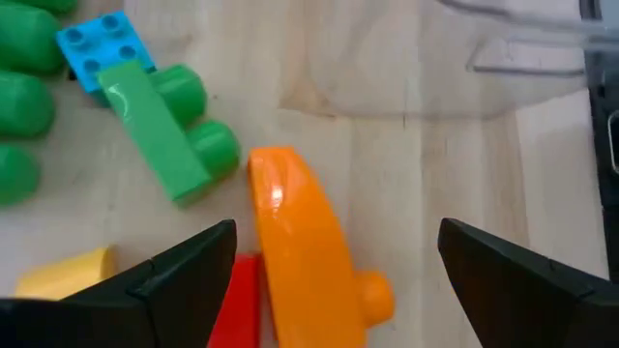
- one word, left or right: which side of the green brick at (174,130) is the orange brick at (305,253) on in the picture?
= right
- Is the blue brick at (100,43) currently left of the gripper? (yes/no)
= Yes.
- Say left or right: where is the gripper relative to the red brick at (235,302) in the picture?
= right
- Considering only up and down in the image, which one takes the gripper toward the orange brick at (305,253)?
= down
